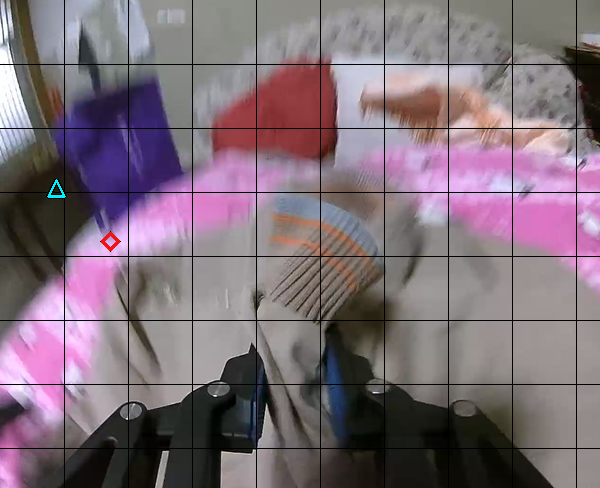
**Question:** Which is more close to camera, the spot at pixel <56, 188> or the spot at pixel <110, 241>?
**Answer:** The spot at pixel <110, 241>

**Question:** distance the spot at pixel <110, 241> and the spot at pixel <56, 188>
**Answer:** 164.1 centimeters

